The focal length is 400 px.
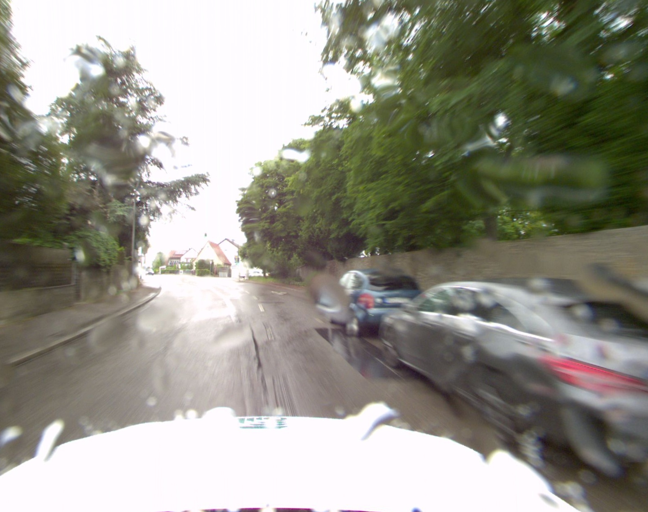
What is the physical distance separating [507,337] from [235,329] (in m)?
7.16

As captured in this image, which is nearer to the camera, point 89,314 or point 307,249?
point 89,314

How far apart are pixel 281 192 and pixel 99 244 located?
22.4 meters

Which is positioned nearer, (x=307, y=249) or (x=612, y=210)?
(x=612, y=210)

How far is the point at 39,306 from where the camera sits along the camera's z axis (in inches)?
408

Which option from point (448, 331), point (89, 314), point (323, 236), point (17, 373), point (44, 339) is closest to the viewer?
point (448, 331)

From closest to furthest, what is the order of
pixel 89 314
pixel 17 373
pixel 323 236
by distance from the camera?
pixel 17 373 → pixel 89 314 → pixel 323 236

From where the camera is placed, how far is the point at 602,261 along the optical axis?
8.27 m

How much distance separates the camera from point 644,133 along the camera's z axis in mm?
7570

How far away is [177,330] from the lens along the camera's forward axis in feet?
30.9

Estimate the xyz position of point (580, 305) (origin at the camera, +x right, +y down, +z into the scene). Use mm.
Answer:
(1889, 380, 3473)

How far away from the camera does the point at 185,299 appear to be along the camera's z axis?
19.1m

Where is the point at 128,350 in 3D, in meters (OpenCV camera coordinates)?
(-3.82, 1.80, 7.07)

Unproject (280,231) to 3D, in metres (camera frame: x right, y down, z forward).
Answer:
(-4.28, -2.12, 35.71)

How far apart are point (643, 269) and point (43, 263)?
14.1m

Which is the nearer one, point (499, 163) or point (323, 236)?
point (499, 163)

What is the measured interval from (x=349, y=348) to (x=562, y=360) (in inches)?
232

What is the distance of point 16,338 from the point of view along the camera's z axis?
715cm

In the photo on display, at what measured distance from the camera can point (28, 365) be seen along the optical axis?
18.9 feet

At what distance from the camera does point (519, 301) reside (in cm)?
393

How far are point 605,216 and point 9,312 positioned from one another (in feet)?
43.1

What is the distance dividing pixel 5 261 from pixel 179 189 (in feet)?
60.7

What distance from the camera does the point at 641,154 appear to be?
24.6 feet
